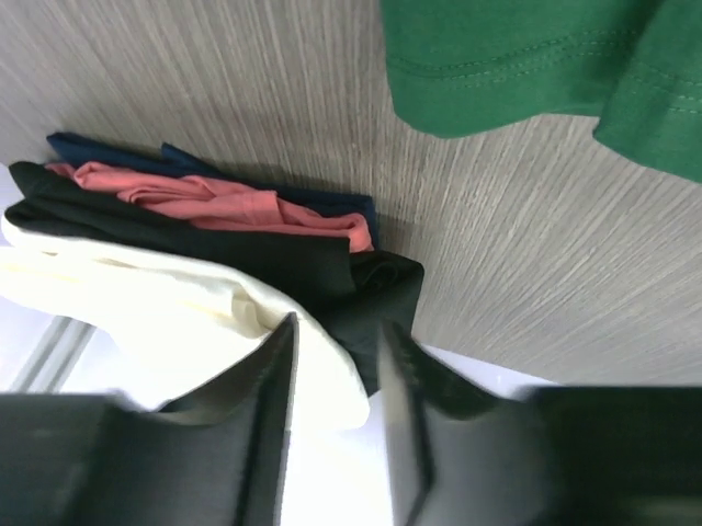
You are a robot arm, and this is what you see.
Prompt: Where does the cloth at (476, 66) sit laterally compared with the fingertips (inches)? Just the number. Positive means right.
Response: +1.5

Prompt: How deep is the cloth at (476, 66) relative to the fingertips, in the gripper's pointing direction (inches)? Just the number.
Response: 1.4

